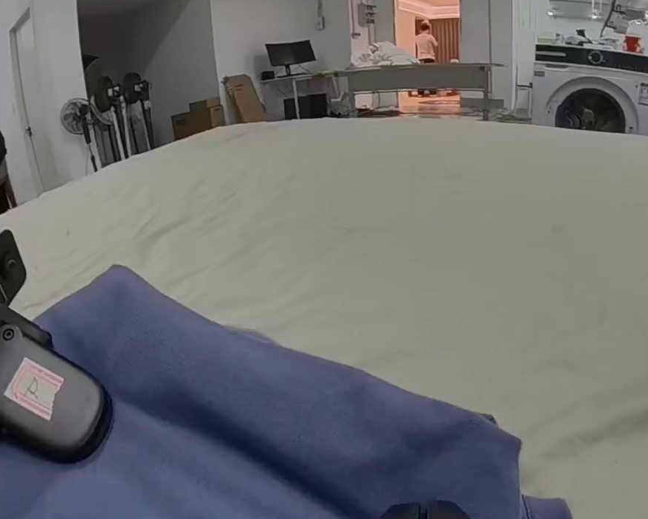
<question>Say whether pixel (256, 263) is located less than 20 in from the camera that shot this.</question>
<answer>Yep.</answer>
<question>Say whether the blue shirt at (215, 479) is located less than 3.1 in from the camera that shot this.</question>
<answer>Nope.</answer>
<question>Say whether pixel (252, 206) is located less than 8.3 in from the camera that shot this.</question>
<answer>Nope.</answer>
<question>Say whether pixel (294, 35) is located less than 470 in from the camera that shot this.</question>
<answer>Yep.</answer>
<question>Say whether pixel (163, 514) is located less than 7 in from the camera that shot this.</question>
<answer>Yep.</answer>
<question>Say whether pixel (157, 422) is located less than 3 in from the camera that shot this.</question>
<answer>Nope.</answer>
